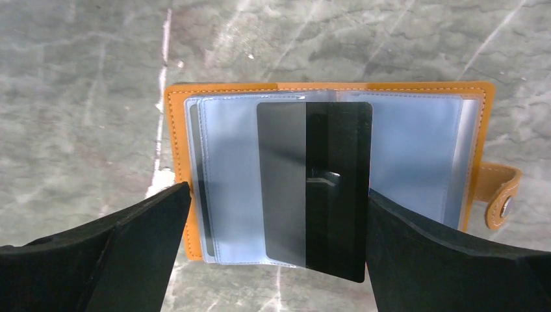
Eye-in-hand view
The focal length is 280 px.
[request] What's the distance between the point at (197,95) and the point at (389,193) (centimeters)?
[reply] Around 10.5 centimeters, point to point.
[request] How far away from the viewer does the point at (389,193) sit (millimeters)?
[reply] About 138 millimeters.
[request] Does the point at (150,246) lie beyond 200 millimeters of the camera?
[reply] no
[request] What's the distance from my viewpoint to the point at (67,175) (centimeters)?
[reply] It's about 16.7 centimeters away.
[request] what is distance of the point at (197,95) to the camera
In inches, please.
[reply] The point at (197,95) sits about 5.4 inches away.
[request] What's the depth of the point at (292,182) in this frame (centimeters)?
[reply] Roughly 13.7 centimeters.
